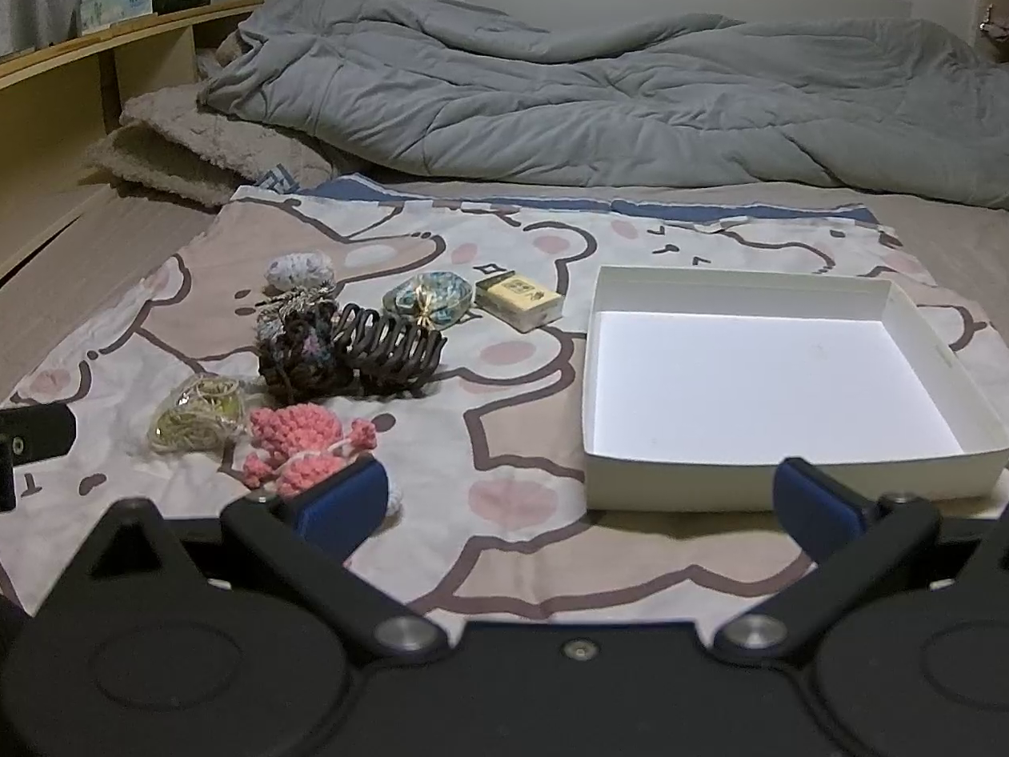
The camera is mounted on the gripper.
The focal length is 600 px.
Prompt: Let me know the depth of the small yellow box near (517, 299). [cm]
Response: Around 55.9 centimeters

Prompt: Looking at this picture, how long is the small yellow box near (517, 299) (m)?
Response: Around 0.083 meters

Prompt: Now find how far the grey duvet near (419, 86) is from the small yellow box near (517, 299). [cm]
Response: Around 57.5 centimeters

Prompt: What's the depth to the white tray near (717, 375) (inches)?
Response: Around 19.7 inches

